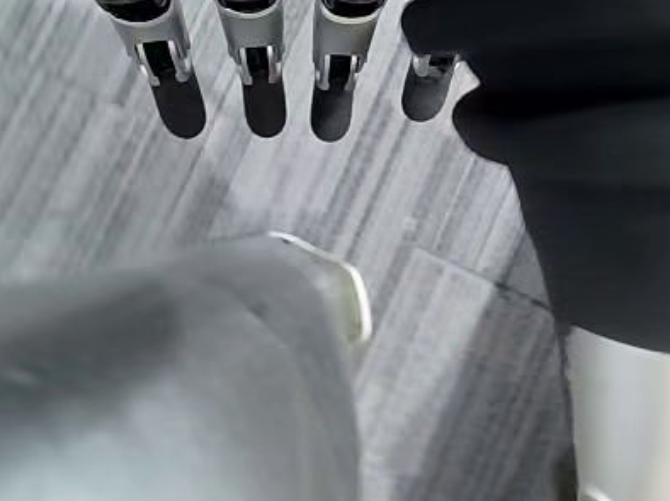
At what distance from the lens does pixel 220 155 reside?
18.94 inches

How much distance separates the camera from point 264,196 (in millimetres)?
488

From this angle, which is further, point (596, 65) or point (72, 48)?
point (72, 48)

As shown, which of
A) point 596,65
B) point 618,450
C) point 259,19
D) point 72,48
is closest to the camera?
point 596,65

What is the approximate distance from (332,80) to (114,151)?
1.197 ft

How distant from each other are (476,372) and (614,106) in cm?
50.5

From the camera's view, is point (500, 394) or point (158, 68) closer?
point (158, 68)

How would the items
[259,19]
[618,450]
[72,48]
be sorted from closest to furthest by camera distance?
[618,450] < [259,19] < [72,48]

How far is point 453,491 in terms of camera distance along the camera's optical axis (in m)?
0.529

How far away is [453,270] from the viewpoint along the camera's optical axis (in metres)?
0.517

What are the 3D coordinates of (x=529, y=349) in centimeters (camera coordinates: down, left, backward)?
(9.8, -19.5, -53.3)

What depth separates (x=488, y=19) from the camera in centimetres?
5.5

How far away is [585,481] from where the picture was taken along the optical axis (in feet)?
0.286

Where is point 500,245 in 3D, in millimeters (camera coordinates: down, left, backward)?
(-6, -165, -524)

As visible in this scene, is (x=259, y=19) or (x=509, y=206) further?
(x=509, y=206)

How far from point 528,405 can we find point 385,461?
6.10 inches

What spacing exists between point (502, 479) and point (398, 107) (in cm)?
38.6

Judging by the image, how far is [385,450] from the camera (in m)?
0.516

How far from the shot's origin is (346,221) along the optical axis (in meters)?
0.500

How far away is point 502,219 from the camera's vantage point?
1.717 ft

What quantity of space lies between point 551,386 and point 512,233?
6.30 inches

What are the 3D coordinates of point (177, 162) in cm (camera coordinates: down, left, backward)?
(-8.4, 14.9, -47.5)

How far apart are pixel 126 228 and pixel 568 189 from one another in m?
0.467
